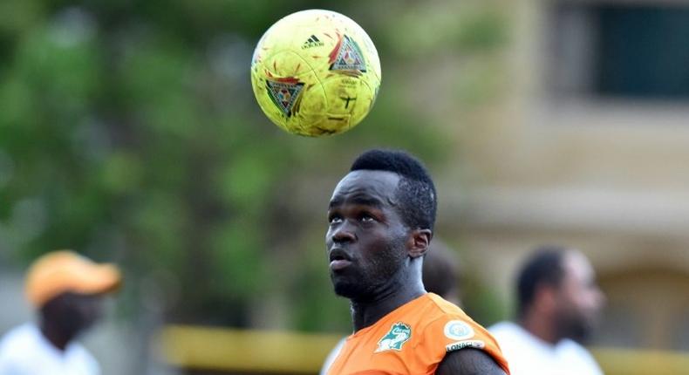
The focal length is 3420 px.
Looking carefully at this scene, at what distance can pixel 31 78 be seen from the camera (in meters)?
30.6

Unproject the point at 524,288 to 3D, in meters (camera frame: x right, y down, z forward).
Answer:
(0.98, 0.55, 18.53)

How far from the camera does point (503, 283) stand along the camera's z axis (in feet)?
127

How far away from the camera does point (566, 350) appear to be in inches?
729

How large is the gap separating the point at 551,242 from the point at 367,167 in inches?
1074

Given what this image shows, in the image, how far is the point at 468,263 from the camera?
36125 mm

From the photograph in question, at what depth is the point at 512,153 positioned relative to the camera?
1551 inches

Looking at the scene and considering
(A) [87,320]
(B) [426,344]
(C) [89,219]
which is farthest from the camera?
(C) [89,219]

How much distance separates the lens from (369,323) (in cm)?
1153

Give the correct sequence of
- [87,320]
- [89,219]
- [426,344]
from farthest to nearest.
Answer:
[89,219] > [87,320] > [426,344]

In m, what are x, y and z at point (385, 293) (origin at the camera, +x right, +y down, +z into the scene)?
(0.14, 0.35, 11.44)

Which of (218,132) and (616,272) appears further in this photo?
(616,272)

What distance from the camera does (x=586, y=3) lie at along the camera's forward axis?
3894 cm

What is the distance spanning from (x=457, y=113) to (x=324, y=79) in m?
27.1

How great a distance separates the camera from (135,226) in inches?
1276

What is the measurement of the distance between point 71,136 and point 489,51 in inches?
211

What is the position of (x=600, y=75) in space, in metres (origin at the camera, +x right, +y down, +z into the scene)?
(2.94, -1.29, 39.31)

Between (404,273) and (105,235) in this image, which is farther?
(105,235)

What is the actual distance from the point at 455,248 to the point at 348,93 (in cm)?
2402

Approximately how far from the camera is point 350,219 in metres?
11.5

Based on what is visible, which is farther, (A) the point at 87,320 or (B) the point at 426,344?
(A) the point at 87,320

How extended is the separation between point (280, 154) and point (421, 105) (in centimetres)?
507

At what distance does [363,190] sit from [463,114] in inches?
1087
